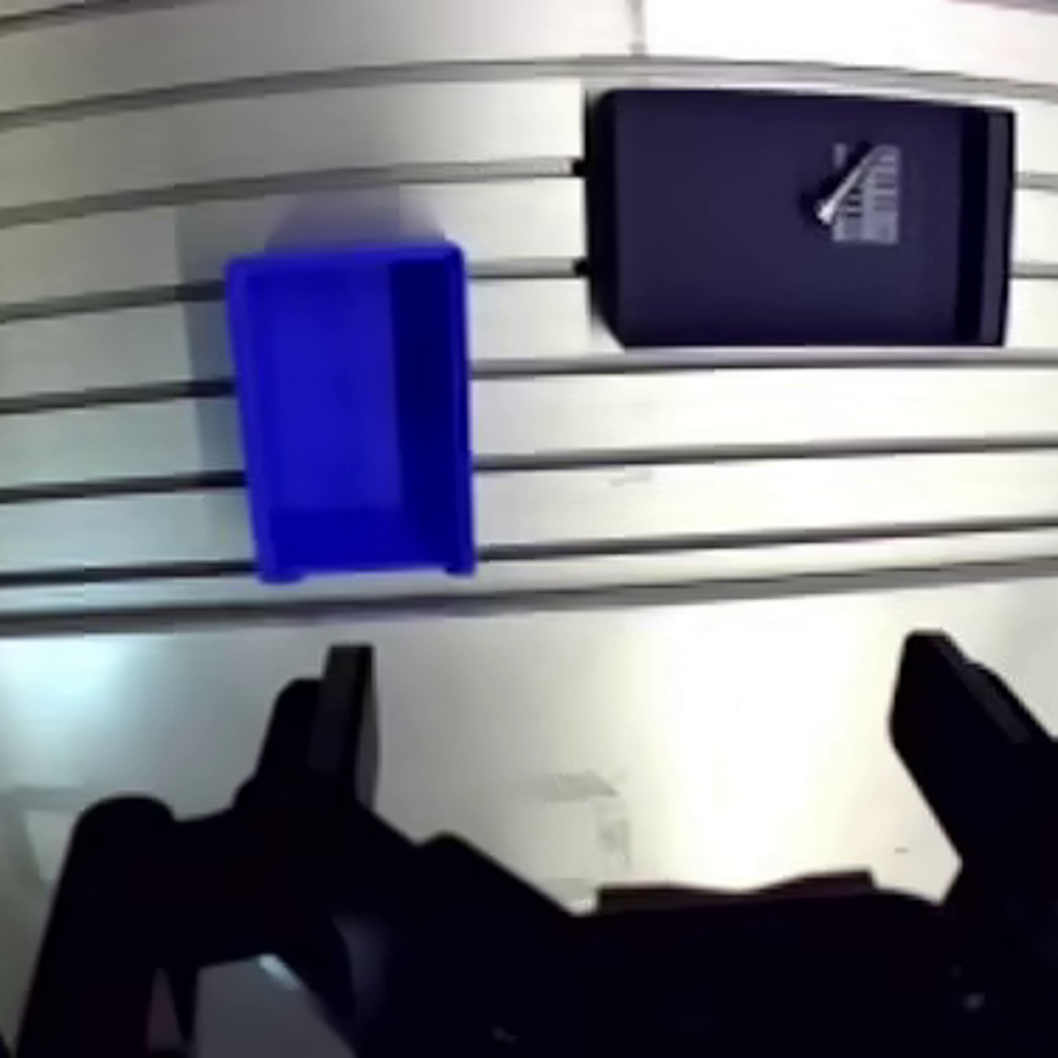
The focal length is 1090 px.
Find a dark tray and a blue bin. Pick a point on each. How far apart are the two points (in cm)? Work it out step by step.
Dark tray: pixel (721, 268), depth ≈ 51.2 cm
Blue bin: pixel (341, 313), depth ≈ 52.2 cm
Gap across the image ≈ 18.9 cm
Depth gap = 52.2 − 51.2 = 1.0 cm
Distance = √(gap across the image² + depth gap²) = √(18.9² + 1.0²) = 18.9 cm
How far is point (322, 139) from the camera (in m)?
0.49
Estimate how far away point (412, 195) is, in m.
0.50
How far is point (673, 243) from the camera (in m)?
0.51
